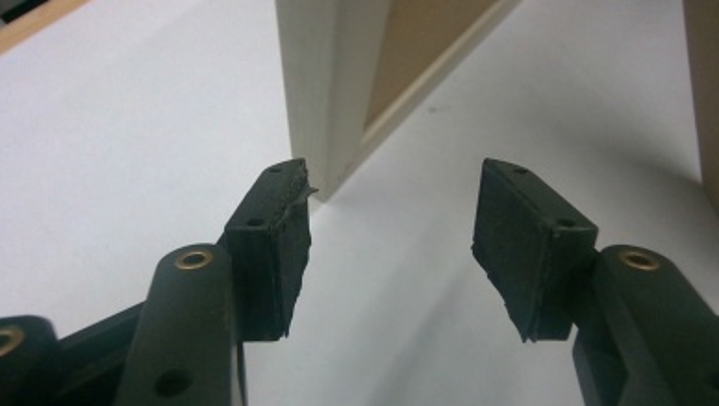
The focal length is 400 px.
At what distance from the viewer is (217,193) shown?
0.196 m

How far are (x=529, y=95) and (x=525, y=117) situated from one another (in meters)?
0.016

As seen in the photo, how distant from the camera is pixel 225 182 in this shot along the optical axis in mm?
199

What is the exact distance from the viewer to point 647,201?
0.162 m

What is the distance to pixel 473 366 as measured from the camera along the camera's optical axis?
5.36 inches

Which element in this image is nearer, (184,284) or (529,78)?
(184,284)

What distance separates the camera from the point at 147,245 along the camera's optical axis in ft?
0.602

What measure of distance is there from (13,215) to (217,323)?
0.212 m

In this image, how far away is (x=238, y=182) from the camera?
0.649 ft

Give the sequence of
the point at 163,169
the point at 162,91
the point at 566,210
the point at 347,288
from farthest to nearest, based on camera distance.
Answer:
the point at 162,91 > the point at 163,169 > the point at 347,288 > the point at 566,210

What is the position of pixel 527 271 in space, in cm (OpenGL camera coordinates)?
(3.5, -1.4, -8.3)

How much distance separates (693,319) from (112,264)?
203 millimetres

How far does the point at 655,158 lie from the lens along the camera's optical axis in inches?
6.78

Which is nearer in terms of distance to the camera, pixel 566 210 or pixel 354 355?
pixel 566 210

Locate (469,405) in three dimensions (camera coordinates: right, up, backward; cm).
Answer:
(3.6, -6.6, -13.0)

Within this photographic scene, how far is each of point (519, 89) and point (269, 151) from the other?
0.133 metres

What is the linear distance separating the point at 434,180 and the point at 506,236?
9.1 centimetres

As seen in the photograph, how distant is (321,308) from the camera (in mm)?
155

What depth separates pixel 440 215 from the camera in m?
0.171

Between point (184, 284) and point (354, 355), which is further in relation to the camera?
point (354, 355)

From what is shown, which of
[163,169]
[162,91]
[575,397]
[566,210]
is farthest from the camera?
[162,91]

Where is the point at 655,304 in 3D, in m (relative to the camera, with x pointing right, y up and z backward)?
(0.046, -0.016, -0.061)

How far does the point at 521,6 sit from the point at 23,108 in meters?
0.322
